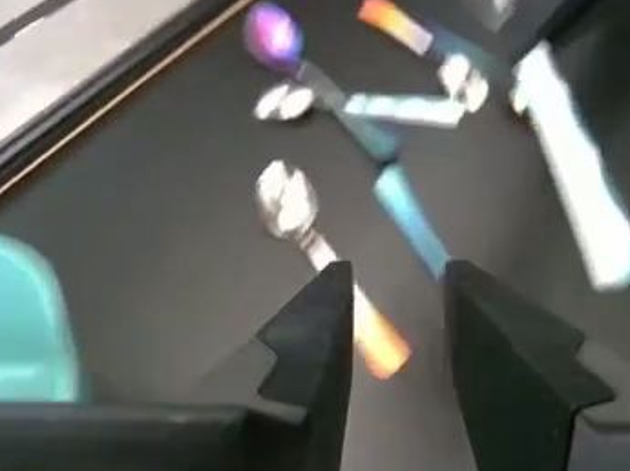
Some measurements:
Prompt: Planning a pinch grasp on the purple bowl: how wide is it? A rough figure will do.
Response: Roughly 54 millimetres

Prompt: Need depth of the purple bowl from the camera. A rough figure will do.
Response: Roughly 534 millimetres

